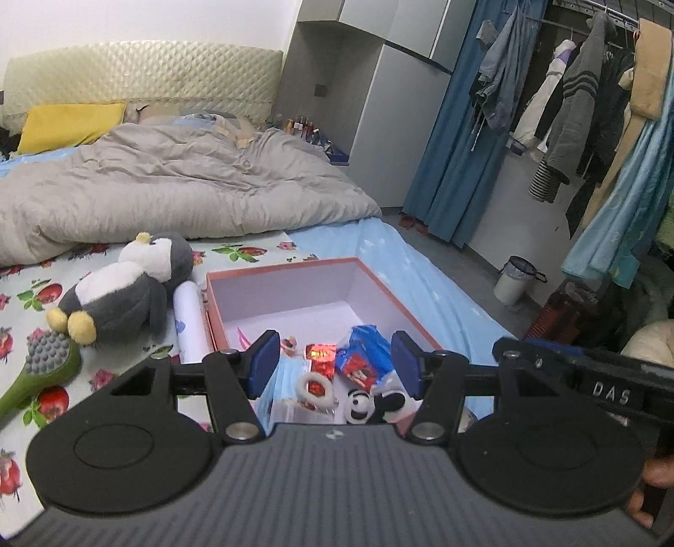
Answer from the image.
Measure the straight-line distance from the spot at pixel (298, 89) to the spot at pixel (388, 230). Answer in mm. approx. 1465 mm
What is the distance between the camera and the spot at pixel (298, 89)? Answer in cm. approx. 192.5 cm
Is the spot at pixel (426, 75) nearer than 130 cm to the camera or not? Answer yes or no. no
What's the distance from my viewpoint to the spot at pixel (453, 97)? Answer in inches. approx. 79.7 in
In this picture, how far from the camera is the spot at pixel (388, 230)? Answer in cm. approx. 105.3 cm
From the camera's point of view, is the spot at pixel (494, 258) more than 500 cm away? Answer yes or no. no
